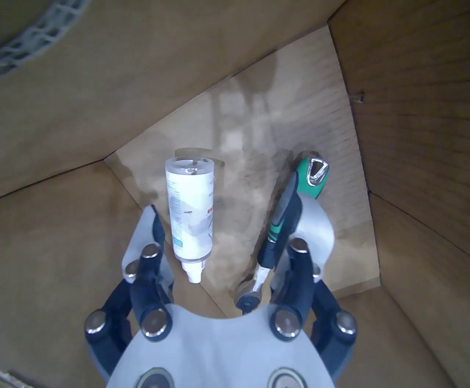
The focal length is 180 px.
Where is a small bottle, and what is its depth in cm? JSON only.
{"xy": [190, 177], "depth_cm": 13.5}
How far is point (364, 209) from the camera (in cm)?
18.2
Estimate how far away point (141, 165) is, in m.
0.173
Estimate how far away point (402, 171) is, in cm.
11.8
